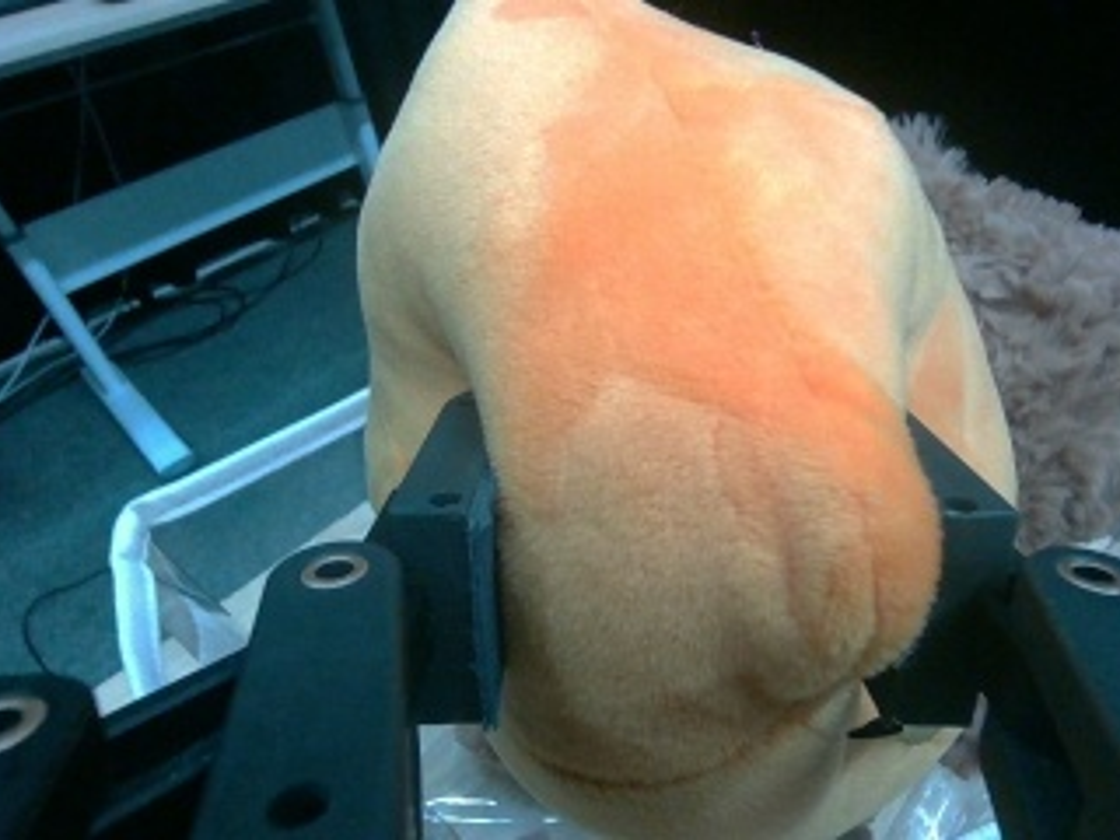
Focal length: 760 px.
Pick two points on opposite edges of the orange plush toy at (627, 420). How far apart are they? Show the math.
True size ~ 10.9 cm
Edges: (369, 420), (1002, 420)
Size in the image = 1002 - 369 = 633 px
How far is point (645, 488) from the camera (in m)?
0.077
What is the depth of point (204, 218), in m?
1.656
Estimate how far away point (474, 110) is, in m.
0.090
